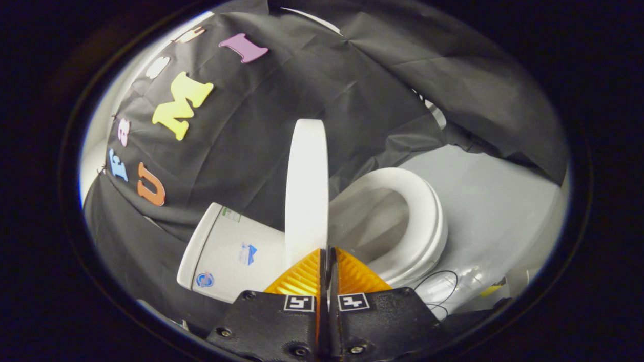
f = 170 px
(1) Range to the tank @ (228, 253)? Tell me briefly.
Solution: The camera is separated from the tank @ (228, 253) by 362 millimetres.
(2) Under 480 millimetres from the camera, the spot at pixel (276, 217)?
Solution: No
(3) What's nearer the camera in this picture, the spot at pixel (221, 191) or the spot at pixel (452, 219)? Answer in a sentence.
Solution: Of the spot at pixel (221, 191) and the spot at pixel (452, 219), the lower depth value goes to the spot at pixel (452, 219).
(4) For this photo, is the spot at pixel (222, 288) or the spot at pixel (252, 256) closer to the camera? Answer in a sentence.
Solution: Between the spot at pixel (252, 256) and the spot at pixel (222, 288), the nearer to the camera turns out to be the spot at pixel (222, 288).
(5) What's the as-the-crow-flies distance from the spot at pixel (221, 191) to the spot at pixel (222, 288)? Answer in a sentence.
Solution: The distance separating the spot at pixel (221, 191) and the spot at pixel (222, 288) is roughly 804 millimetres.
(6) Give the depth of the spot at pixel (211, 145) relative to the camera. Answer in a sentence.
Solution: Seen from the camera, the spot at pixel (211, 145) lies at a depth of 765 millimetres.
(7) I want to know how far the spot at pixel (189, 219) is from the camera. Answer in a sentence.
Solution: From where the picture was taken, the spot at pixel (189, 219) is about 911 millimetres away.
